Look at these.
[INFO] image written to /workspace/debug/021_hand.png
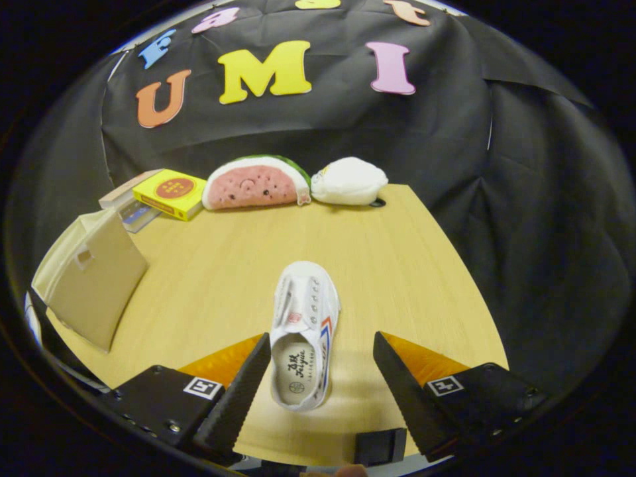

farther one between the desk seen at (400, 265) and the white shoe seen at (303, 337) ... The desk
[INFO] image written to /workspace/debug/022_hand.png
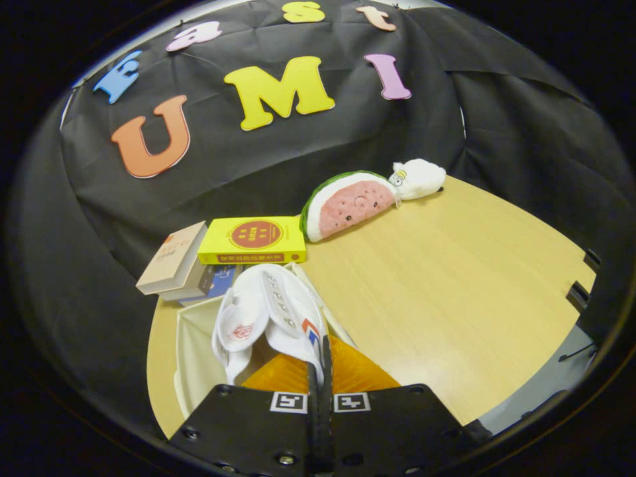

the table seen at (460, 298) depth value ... 31 cm
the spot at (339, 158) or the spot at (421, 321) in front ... The spot at (421, 321)
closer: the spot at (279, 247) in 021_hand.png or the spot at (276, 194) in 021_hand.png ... The spot at (279, 247) in 021_hand.png
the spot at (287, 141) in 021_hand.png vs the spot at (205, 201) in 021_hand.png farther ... The spot at (287, 141) in 021_hand.png
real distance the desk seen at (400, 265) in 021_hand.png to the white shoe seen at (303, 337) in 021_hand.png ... 24 cm
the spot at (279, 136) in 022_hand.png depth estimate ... 66 cm
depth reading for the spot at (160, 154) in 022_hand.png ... 53 cm
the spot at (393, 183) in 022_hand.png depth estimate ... 63 cm
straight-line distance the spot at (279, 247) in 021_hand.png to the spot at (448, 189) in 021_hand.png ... 78 cm
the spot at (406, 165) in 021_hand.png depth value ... 74 cm
